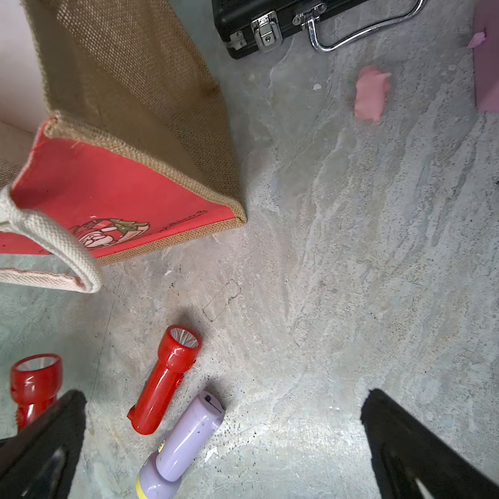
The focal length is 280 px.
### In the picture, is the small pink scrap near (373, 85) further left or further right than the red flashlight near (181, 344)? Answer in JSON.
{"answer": "right"}

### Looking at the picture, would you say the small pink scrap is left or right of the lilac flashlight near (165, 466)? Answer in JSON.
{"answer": "right"}

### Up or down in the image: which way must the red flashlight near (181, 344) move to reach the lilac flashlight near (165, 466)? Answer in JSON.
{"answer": "down"}

